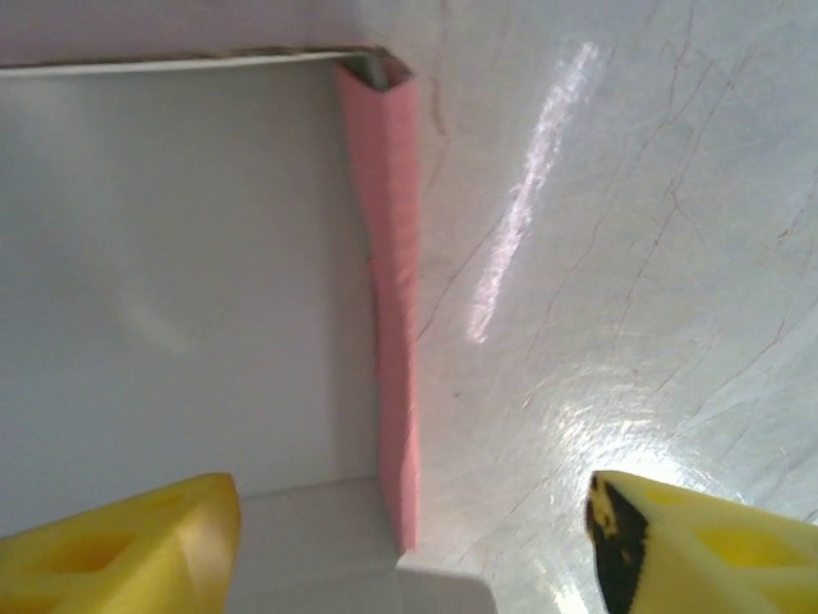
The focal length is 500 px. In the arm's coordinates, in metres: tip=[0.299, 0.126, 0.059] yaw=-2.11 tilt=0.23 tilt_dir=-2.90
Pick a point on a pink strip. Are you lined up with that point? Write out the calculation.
Pink strip: pixel (367, 140)
Going straight down, the gripper lands at: (380, 346)
Error right in the picture ~ -0.001 m
Error up in the picture ~ 0.054 m
Picture right, in the arm's axes = (cos(yaw), sin(yaw)) = (cos(-2.11), sin(-2.11)) = (-0.513, -0.858)
Picture up, in the arm's axes = (-sin(yaw), cos(yaw)) = (0.858, -0.513)
Move = error right * picture right + error up * picture up = -0.001 * (-0.513, -0.858) + 0.054 * (0.858, -0.513) = (0.047, -0.027) m
Goal = tip + move = (0.299, 0.126) + (0.047, -0.027) = (0.346, 0.099) m
Distance to move = sqrt(0.047**2 + (-0.027)**2) = 0.054 m
Lined up (within 0.02 m)? 0.054 >= 0.02, so no
